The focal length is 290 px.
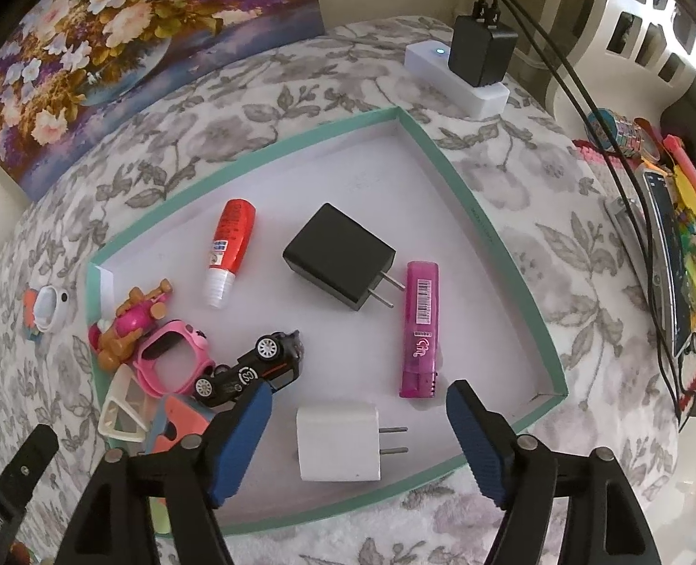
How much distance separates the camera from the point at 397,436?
15.1 centimetres

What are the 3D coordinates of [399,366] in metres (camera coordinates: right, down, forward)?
(0.030, 0.049, 0.163)

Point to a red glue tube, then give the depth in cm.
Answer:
(229, 249), 17.6 cm

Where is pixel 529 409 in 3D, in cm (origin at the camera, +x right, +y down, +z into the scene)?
(10.9, 7.4, 13.8)

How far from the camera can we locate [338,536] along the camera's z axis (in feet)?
0.436

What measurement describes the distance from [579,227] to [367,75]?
0.252 metres

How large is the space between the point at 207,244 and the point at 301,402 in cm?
13.3

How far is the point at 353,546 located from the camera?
129 mm

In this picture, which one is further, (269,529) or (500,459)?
(269,529)

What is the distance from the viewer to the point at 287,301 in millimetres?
181

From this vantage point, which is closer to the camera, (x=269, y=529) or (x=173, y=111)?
(x=269, y=529)

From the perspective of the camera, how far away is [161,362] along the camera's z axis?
0.175 m

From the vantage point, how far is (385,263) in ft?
0.519

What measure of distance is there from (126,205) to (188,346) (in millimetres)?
182

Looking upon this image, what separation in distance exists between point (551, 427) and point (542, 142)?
0.250 metres

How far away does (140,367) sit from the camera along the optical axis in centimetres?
15.8

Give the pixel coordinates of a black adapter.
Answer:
(477, 56)

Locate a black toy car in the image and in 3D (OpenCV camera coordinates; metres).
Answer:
(250, 371), at (-0.050, 0.045, 0.139)

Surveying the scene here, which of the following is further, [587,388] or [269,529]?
[587,388]

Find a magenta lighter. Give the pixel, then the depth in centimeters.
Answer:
[420, 328], 15.9 centimeters

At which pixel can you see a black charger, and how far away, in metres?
(339, 257), 0.158 metres

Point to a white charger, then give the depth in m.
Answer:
(337, 442), 0.129 m

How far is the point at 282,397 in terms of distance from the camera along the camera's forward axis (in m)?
0.163
